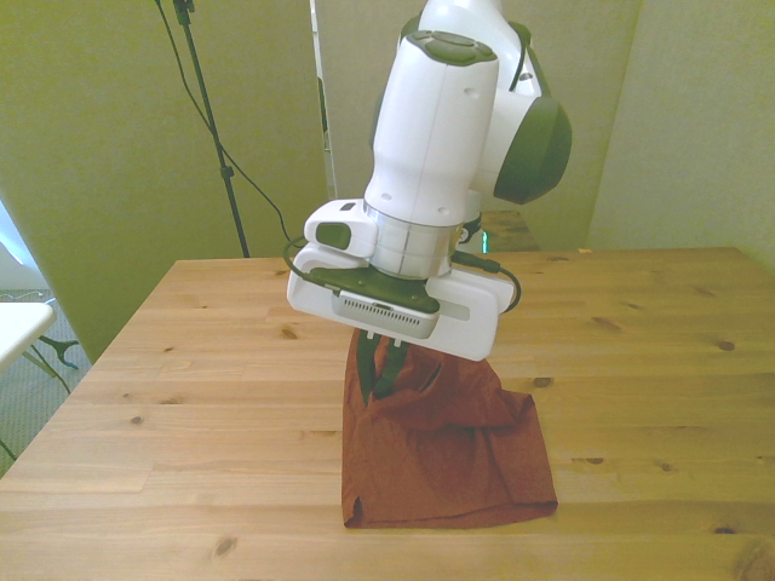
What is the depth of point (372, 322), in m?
0.450
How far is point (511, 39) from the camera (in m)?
0.539
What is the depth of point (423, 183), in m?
0.360
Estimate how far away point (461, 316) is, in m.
0.426
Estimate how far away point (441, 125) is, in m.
0.337
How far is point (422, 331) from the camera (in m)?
0.441
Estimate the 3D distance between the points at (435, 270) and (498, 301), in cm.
6.9
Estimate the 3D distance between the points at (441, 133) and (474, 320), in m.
0.167
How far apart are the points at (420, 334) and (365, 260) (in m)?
0.087
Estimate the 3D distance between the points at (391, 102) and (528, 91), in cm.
20.3
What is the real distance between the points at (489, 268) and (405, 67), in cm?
17.6
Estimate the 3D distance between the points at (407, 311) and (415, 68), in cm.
20.4
